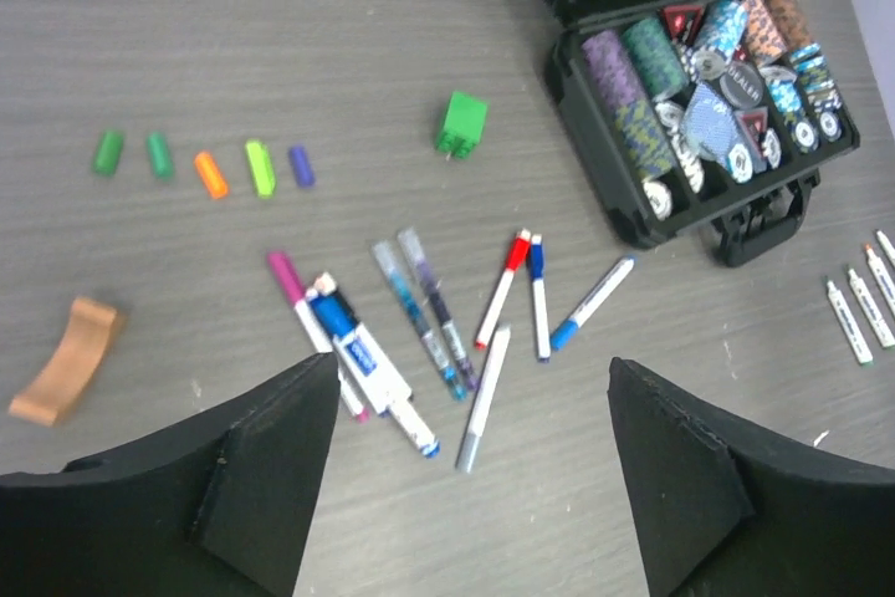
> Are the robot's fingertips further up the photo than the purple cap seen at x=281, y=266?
No.
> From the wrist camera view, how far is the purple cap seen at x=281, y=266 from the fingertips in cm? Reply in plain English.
The purple cap seen at x=281, y=266 lies roughly 29.0 cm from the fingertips.
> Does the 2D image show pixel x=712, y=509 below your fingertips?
Yes.
